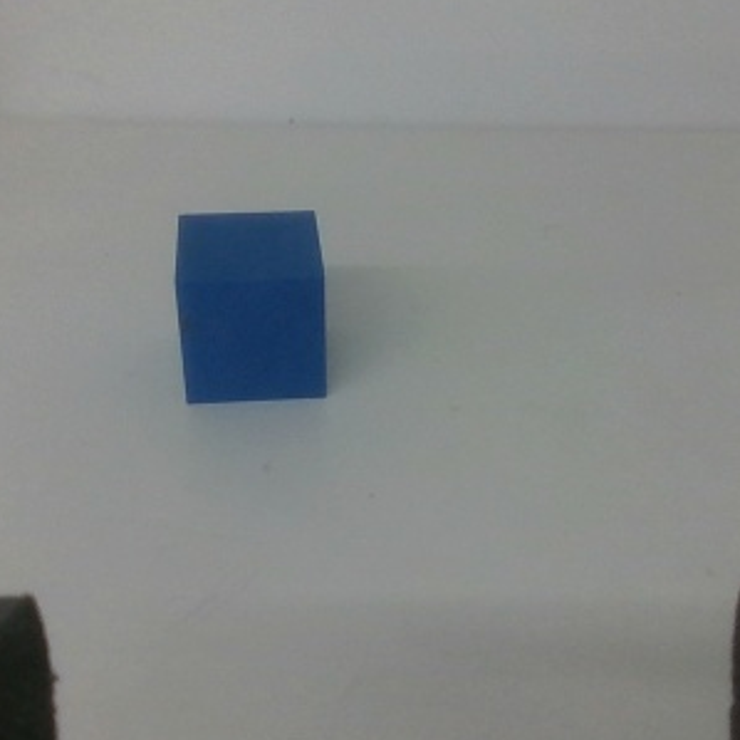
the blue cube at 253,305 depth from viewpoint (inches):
14.9
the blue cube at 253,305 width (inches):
2.0
